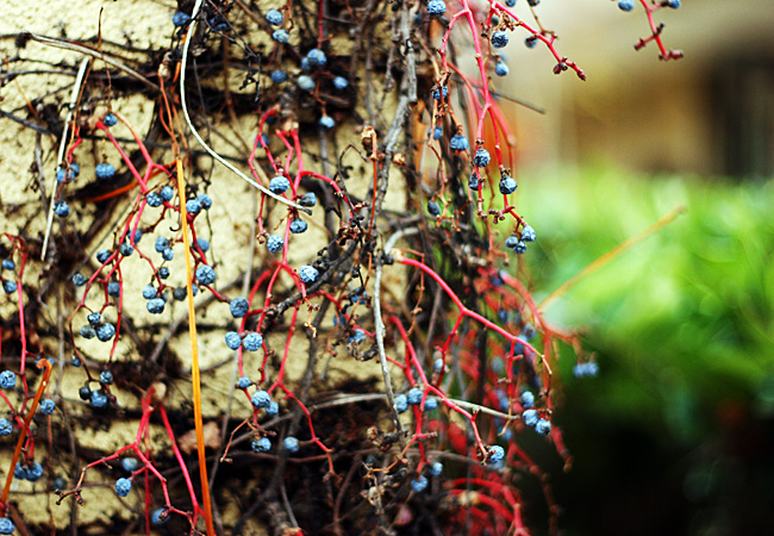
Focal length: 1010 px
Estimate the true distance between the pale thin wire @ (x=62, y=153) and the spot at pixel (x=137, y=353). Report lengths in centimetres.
Measured point to point, the pale thin wire @ (x=62, y=153) and the spot at pixel (x=137, y=353) are 8.9 cm apart.
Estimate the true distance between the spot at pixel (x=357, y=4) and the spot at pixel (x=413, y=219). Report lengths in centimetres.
Measured point to point, the spot at pixel (x=357, y=4) and the spot at pixel (x=413, y=219) are 9.6 cm apart.
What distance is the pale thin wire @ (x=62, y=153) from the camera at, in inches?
From the viewpoint of this photo, the pale thin wire @ (x=62, y=153) is 16.3 in away.
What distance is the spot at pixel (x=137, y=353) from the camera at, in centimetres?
The spot at pixel (x=137, y=353) lies at roughly 43.0 cm from the camera.
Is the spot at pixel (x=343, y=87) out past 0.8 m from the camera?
No.
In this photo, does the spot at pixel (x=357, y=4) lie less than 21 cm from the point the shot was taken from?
No.
